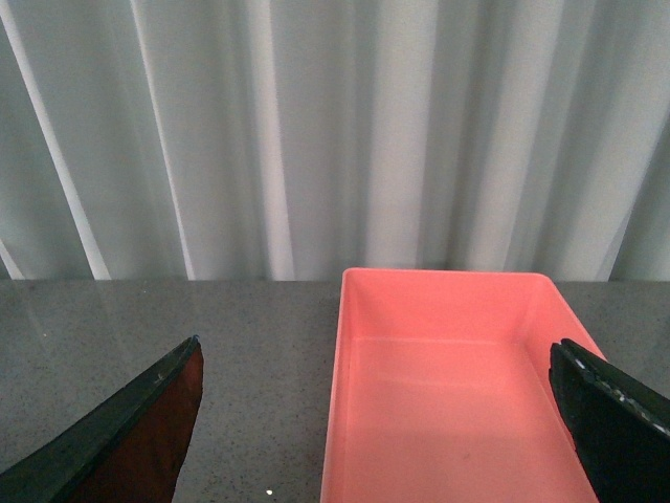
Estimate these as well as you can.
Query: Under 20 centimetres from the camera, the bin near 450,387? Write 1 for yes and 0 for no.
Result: 0
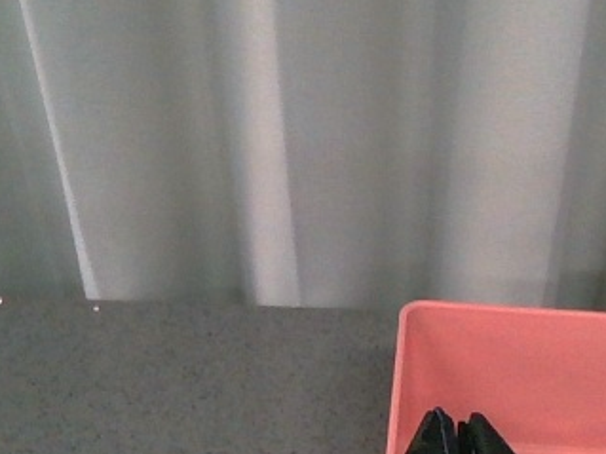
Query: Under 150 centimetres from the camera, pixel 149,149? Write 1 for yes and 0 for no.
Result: 1
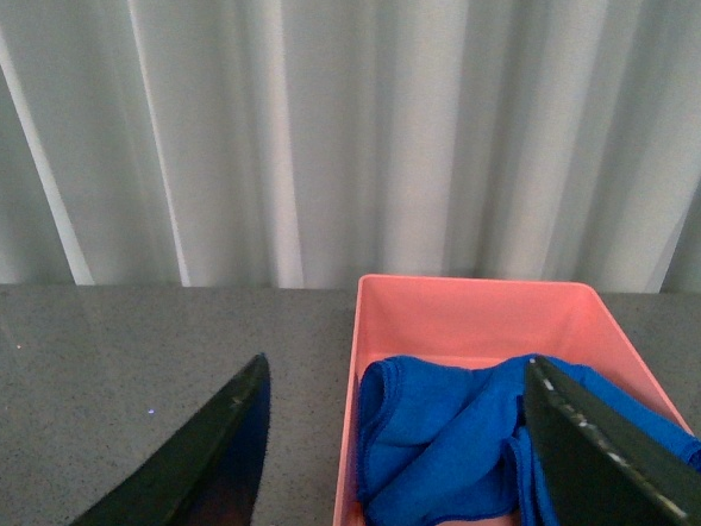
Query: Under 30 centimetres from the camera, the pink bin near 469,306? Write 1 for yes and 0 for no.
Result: 0
